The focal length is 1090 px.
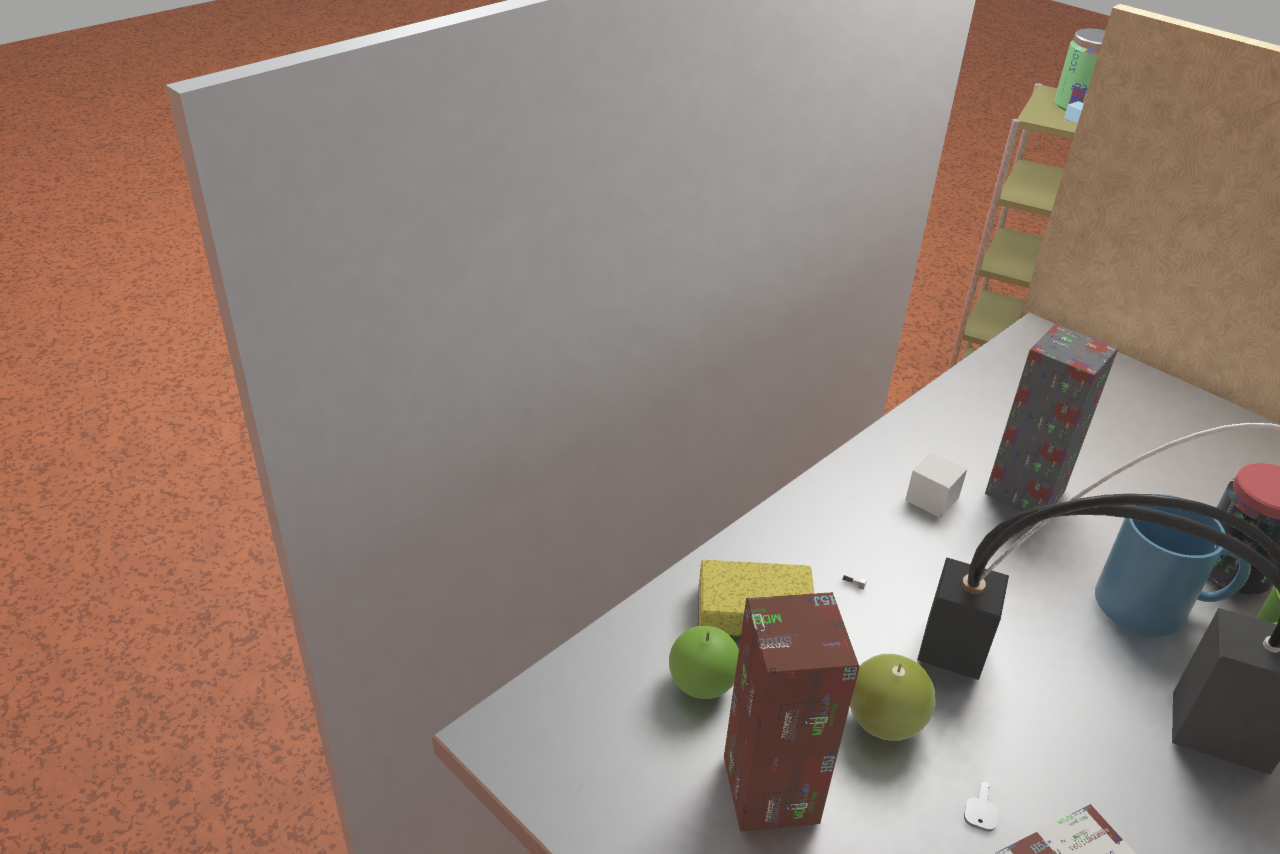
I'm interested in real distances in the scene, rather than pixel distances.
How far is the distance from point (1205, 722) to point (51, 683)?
69.53 inches

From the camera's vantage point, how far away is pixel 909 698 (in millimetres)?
916

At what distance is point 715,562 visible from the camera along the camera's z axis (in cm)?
106.8

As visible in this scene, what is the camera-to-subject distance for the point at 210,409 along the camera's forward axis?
2.47 m

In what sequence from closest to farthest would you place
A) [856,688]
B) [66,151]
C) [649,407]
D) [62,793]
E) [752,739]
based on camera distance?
1. [752,739]
2. [856,688]
3. [649,407]
4. [62,793]
5. [66,151]

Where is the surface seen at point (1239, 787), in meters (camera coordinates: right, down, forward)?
(0.515, 0.309, 0.932)

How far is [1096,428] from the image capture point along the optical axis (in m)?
1.32

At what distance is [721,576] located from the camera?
3.454 feet

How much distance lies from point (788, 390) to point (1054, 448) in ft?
1.56

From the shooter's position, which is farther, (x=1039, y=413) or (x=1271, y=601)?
(x=1039, y=413)

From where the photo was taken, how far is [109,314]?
275.9cm

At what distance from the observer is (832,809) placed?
90.1 centimetres

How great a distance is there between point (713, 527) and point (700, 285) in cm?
44.3

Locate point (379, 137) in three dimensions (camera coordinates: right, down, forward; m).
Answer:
(-0.205, -0.228, 0.855)

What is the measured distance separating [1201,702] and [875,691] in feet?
0.91

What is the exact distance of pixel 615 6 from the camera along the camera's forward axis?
0.97 m

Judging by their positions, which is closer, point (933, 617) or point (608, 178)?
point (933, 617)
